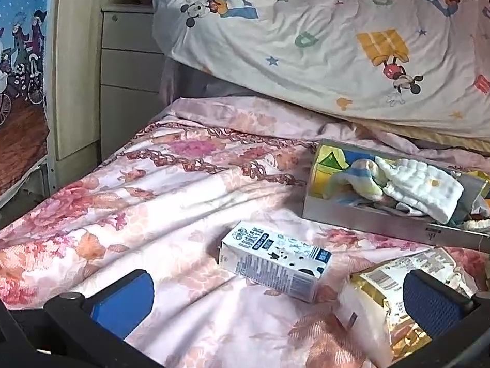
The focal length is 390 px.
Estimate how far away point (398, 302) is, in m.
0.33
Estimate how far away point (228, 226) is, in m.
0.48
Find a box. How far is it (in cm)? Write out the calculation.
Position in the image: (289, 265)
Endpoints: (223, 239), (320, 277)
Apparent size = sqrt((320 - 223)**2 + (277 - 239)**2) = 104 px
Physical size ~ 11.4 cm
Depth = focal length * physical size / apparent size = 390 * 11.4 / 104 = 42.8 cm
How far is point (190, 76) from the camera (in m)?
0.90
